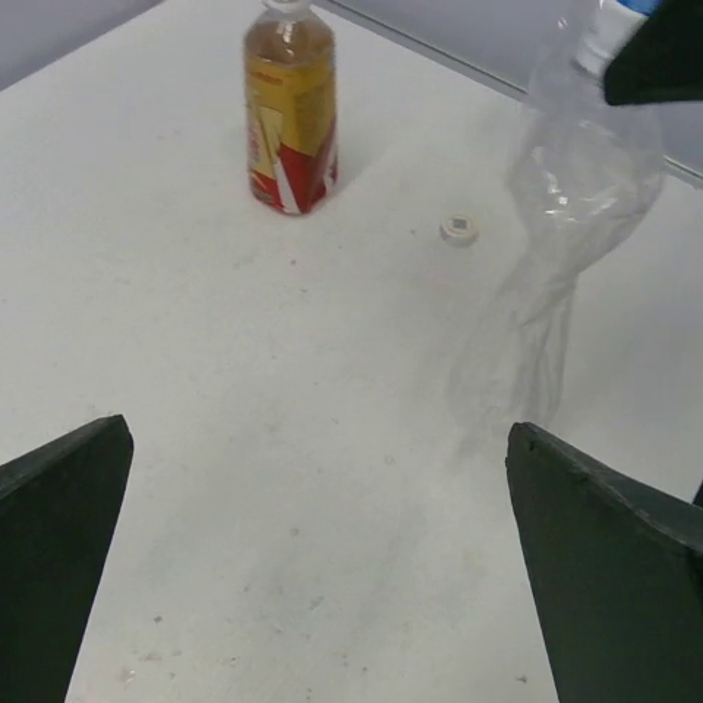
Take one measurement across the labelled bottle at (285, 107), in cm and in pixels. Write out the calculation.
Real span ≈ 6.7 cm
Edges: (247, 108), (336, 106)
Apparent span = √((336 − 247)² + (108 − 106)²) = 89 px
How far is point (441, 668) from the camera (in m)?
0.362
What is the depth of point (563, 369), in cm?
47.2
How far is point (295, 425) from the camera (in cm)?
43.9
